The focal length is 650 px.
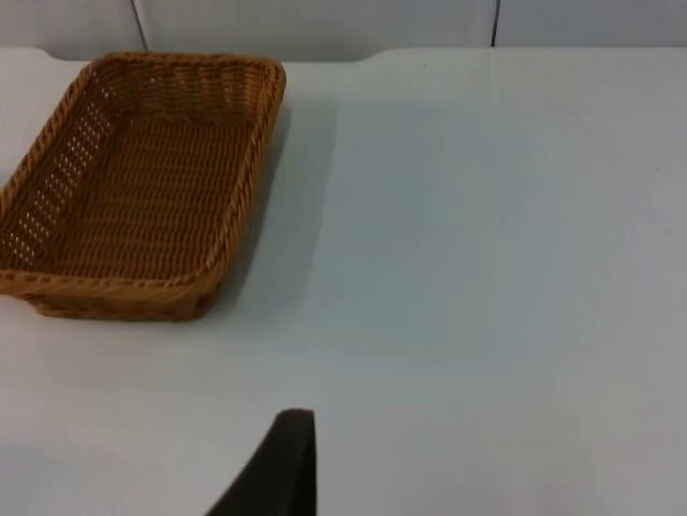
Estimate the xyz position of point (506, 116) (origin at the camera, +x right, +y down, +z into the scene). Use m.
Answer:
(0.158, -0.155, 0.636)

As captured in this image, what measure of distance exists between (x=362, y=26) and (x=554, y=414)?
48.6 centimetres

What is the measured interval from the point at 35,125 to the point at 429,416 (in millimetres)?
501

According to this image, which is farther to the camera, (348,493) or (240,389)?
(240,389)

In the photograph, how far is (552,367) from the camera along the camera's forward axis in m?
0.449

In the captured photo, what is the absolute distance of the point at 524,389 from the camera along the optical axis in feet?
1.439

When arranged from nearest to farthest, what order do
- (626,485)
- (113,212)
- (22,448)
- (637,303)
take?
(626,485)
(22,448)
(637,303)
(113,212)

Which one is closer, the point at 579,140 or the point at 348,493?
the point at 348,493

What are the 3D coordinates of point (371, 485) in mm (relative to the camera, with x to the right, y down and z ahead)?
(18, 127, 401)

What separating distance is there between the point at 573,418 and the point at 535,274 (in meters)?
0.123

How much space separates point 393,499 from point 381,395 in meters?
0.071

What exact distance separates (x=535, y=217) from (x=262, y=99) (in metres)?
0.255

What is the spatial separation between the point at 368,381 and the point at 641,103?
1.339 feet

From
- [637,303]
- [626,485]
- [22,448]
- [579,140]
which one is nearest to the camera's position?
[626,485]

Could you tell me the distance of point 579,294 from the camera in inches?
19.26

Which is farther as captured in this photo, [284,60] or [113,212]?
[284,60]

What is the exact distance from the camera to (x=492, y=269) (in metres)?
0.510

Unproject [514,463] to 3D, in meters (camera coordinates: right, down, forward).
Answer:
(0.106, 0.115, 0.405)

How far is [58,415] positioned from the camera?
44.6 centimetres

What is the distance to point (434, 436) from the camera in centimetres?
42.0

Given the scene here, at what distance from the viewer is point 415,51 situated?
2.370 feet

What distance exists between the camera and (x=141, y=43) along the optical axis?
2.511ft

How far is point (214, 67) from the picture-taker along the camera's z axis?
0.606 m
